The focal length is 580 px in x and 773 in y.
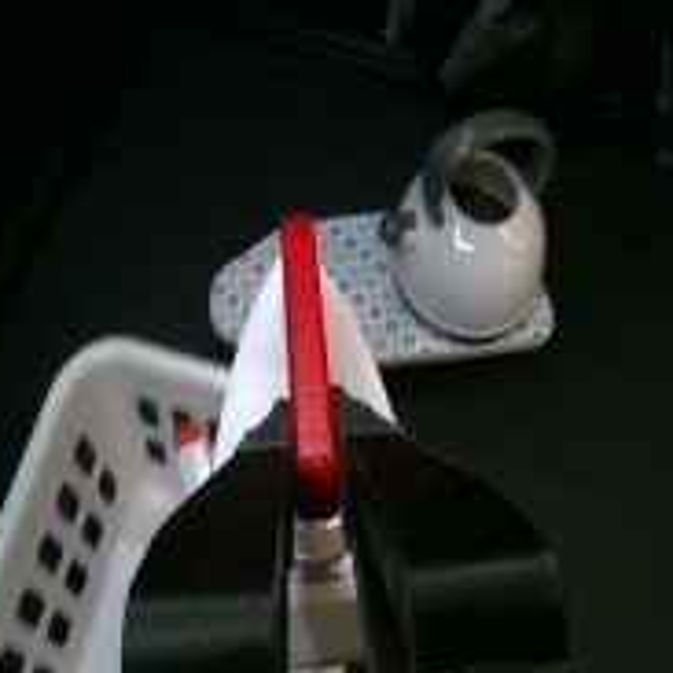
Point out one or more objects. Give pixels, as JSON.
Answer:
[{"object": "iron", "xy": [299, 369]}]

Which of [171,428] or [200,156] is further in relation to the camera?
[200,156]

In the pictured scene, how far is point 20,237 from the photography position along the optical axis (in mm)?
490

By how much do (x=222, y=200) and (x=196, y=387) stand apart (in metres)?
0.203

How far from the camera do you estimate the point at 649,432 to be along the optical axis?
0.449 metres

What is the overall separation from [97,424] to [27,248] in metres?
0.192

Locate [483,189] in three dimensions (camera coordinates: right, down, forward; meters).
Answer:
(0.109, -0.082, 0.436)

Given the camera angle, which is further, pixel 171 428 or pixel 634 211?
pixel 634 211

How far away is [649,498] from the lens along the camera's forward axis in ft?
1.406

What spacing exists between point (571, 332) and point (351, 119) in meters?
0.255

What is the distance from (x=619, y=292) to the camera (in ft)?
1.637

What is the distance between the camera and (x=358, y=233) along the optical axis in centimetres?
49.8

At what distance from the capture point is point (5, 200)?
483mm

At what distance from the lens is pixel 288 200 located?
528 millimetres

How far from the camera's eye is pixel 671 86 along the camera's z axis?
58.9 cm

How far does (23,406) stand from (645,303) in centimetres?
51.4

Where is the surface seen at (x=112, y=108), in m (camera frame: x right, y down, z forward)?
(-0.229, -0.175, 0.571)
